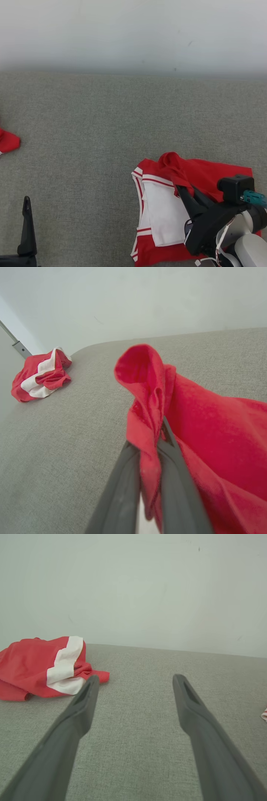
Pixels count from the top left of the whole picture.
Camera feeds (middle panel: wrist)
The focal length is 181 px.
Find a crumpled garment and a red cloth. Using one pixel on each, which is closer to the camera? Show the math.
Crumpled garment: at (38, 376), depth: about 38.2 cm
Red cloth: at (253, 453), depth: about 13.8 cm
Compare the depths: 13.8 < 38.2
Closer to the camera: red cloth
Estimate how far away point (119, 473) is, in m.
0.070
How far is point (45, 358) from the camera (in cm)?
44.0
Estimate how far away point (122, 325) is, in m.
0.640
